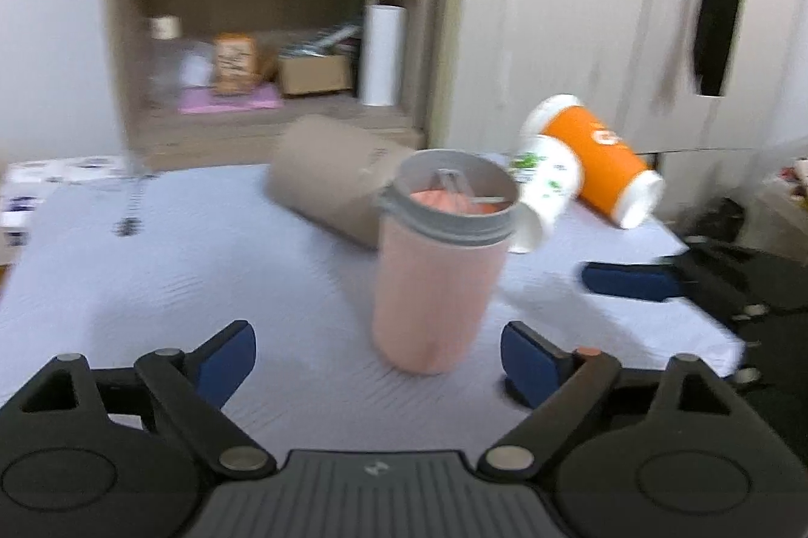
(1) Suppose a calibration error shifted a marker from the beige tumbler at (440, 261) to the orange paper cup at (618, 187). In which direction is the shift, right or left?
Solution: right
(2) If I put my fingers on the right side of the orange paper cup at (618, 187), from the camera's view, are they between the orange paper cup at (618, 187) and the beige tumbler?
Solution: no
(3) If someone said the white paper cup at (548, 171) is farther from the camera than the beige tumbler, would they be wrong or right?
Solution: right
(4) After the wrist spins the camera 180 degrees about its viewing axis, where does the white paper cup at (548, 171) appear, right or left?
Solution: left
